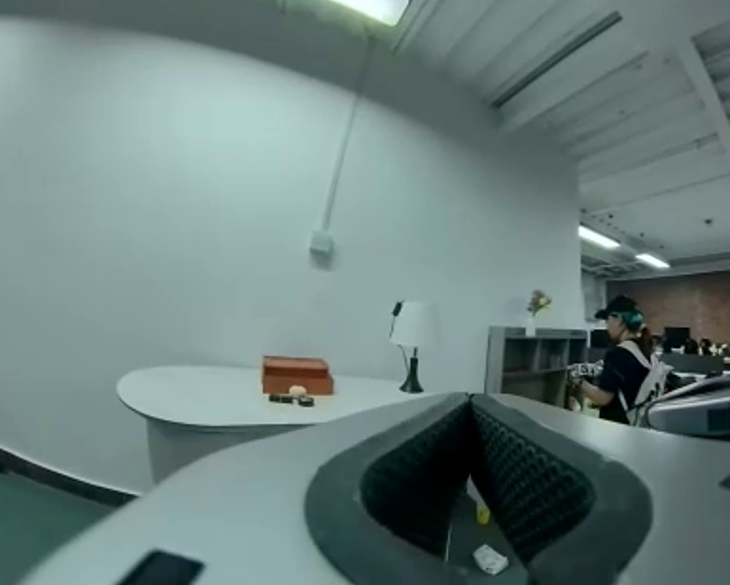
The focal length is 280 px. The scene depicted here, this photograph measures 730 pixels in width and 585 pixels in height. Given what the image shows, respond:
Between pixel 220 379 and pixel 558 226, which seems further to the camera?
pixel 558 226

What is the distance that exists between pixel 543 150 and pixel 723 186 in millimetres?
2262

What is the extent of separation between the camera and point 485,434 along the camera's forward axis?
0.095 metres

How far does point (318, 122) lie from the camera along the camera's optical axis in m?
1.345

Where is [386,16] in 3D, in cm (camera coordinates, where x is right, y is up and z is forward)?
(-0.2, 113.7, 89.6)

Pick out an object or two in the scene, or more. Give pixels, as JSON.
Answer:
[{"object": "box", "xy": [295, 375]}]

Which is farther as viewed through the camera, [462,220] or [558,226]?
[558,226]

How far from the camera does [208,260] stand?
123.2cm

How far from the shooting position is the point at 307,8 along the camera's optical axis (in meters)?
1.238

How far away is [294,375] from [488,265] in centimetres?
122.2

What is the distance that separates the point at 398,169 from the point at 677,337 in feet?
16.972

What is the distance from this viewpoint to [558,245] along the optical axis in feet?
5.949

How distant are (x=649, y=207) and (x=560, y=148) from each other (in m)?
1.856

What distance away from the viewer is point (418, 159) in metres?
1.494

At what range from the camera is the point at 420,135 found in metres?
1.498

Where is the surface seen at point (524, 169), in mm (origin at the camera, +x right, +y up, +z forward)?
(1133, 910, 1734)

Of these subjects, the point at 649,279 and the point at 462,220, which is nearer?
the point at 462,220

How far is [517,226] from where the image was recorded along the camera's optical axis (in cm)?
169.1
